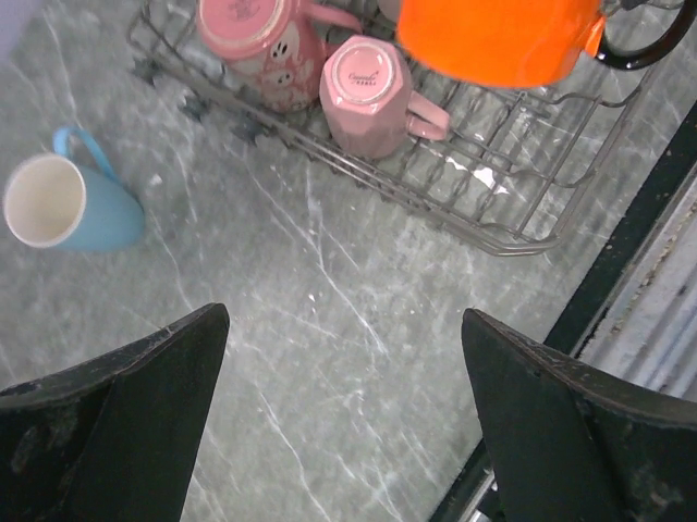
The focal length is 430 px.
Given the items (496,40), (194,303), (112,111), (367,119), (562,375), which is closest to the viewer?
(562,375)

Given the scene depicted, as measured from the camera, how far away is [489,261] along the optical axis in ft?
1.36

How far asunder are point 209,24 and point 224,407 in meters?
0.36

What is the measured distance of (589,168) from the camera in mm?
393

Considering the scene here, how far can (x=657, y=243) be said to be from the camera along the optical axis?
1.293ft

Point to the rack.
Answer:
(523, 207)

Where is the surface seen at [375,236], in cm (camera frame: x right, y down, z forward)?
(2.8, -2.8, 43.3)

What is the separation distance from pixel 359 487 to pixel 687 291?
0.36 metres

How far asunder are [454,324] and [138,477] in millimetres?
353

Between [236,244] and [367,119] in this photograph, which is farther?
[236,244]

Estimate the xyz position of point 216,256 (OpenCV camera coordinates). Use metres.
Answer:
(-0.140, -0.008, 0.455)

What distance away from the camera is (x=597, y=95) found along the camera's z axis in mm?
415

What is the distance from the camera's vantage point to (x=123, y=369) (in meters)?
0.09

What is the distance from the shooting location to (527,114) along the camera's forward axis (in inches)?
16.64

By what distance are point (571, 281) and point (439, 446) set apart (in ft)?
0.66

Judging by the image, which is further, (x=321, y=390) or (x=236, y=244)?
(x=236, y=244)

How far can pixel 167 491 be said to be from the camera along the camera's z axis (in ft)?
0.36

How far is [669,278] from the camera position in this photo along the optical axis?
389mm
